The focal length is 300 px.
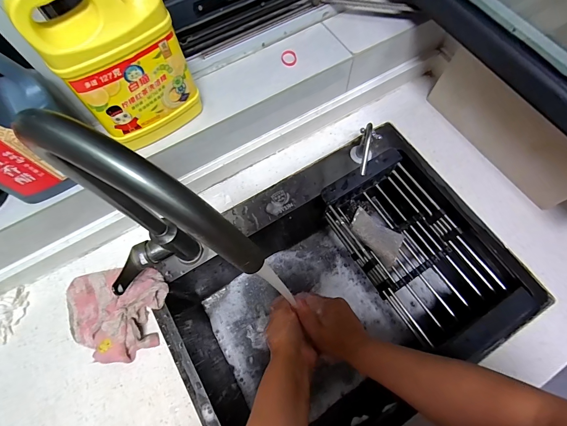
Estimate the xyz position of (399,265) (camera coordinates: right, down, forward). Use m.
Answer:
(0.243, 0.109, 0.632)

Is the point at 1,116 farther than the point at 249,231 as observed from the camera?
No

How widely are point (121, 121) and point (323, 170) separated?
14.74 inches

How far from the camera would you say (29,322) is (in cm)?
52.7

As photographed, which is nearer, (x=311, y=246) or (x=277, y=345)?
(x=277, y=345)

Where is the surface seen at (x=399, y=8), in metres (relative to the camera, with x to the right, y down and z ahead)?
(0.214, -0.376, 0.558)

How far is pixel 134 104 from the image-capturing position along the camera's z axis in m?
0.408

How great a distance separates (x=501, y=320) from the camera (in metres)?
0.521

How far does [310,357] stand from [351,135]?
0.444 metres

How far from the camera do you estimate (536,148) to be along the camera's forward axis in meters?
0.565

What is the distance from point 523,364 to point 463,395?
0.941 ft

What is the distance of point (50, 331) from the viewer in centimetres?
51.7

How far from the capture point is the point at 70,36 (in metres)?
0.321

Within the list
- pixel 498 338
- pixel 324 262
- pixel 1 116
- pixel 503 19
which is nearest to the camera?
pixel 1 116

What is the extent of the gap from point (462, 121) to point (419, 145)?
111 mm

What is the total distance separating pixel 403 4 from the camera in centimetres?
55.1

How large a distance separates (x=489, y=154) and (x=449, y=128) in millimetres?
97

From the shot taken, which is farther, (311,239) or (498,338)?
(311,239)

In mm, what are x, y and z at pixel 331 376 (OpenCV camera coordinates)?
(103, 351, 652)

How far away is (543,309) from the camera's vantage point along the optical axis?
1.722ft

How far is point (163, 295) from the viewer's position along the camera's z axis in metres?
0.524

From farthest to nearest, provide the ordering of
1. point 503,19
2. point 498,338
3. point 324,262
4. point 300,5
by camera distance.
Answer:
1. point 324,262
2. point 300,5
3. point 498,338
4. point 503,19

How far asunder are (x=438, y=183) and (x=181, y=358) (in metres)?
0.577
